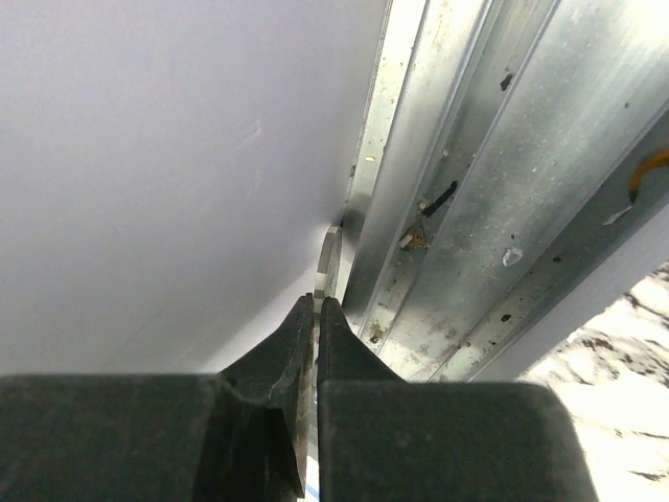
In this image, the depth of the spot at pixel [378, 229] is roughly 11.2 centimetres.
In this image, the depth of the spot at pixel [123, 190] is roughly 6.1 centimetres.
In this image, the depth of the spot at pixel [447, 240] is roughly 9.9 centimetres.
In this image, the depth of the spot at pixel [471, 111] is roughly 8.4 centimetres.
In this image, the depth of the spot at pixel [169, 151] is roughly 6.5 centimetres.
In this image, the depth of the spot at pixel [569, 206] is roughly 7.5 centimetres.
